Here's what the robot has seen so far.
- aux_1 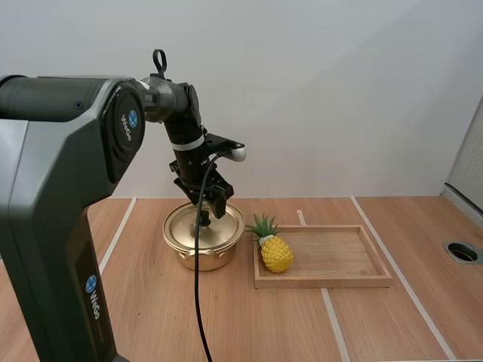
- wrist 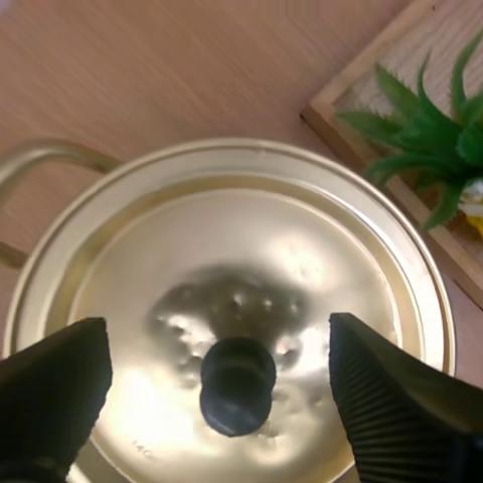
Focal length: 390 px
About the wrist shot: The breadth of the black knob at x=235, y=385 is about 2.3 cm.
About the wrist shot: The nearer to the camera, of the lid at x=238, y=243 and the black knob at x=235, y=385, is the black knob.
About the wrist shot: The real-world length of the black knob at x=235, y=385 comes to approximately 3.3 cm.
